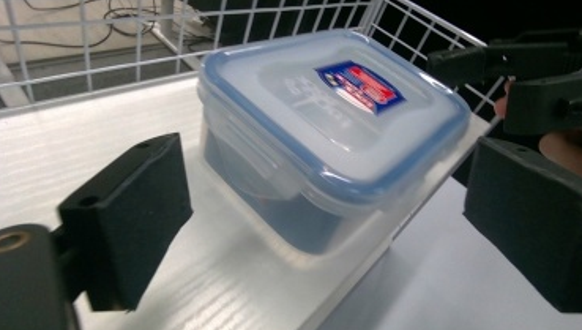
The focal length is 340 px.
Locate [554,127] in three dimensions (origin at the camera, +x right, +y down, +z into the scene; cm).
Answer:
(11.6, -1.7, 14.5)

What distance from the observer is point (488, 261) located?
1.515 ft

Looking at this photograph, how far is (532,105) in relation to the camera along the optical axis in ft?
0.46

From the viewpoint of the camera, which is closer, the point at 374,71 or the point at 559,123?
the point at 559,123

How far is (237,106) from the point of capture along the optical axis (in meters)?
0.13

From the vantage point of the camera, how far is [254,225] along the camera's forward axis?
0.16 metres

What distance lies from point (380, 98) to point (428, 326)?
0.31m

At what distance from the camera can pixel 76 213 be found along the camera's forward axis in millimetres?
72

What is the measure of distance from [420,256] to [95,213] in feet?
1.41

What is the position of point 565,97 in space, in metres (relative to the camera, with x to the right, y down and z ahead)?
(0.115, -0.029, 0.138)

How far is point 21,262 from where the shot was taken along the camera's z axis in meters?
0.06

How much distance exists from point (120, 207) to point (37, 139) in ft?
0.43

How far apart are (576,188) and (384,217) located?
11.0 cm

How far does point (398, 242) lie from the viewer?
0.44 metres

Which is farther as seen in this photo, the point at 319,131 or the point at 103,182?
the point at 319,131

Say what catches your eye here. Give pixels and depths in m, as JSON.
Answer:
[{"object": "box", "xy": [325, 122], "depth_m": 0.135}]

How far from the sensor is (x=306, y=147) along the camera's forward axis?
0.12 m
